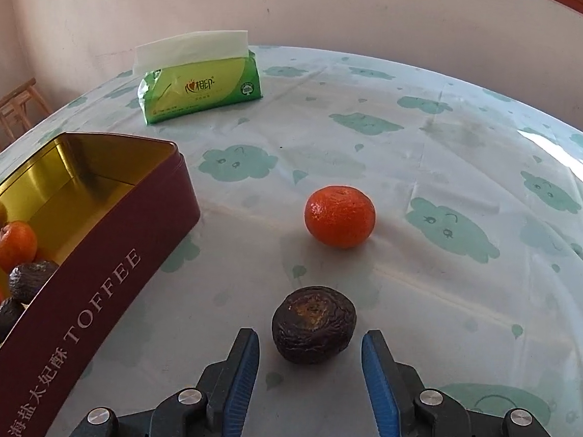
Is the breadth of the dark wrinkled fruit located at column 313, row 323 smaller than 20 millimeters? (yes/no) no
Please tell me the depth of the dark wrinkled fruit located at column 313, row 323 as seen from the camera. 12.2 centimeters
